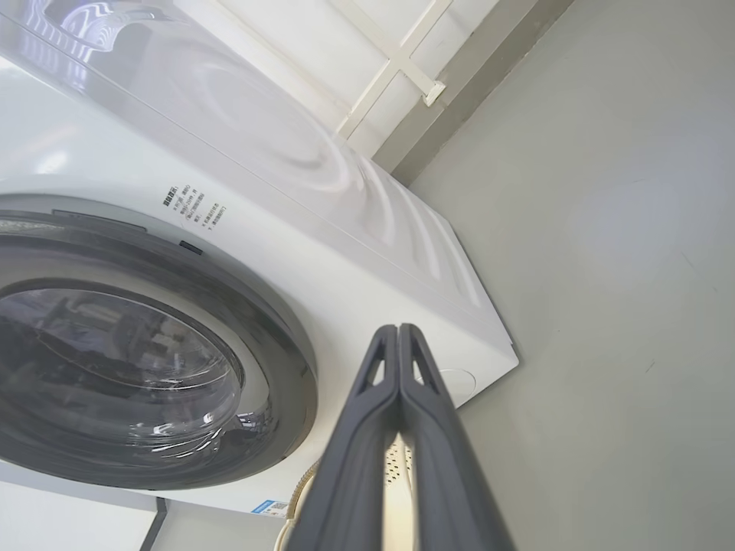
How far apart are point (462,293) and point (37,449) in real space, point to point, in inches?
They're about 24.3 in apart.

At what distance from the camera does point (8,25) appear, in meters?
I'd estimate 0.270 m.

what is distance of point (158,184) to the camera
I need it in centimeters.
Maybe 32.0 cm.

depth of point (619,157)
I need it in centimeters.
About 55.0 cm.

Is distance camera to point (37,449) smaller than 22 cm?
No.

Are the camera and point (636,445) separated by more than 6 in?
Yes.

